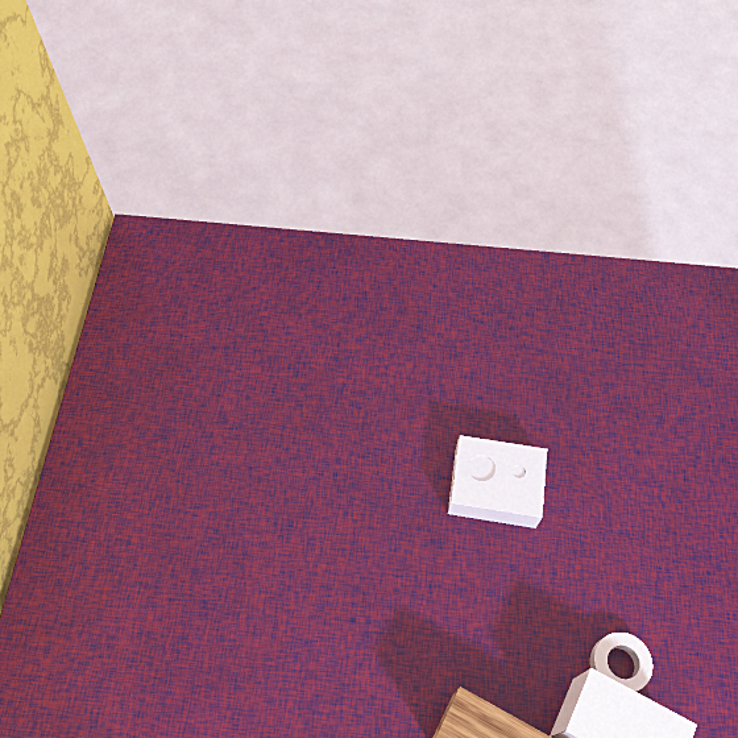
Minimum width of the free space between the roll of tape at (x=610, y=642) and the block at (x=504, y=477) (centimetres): 13
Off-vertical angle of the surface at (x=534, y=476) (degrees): 90
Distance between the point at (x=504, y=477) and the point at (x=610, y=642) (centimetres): 19
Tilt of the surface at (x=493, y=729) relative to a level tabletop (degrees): 0
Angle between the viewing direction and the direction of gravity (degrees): 27
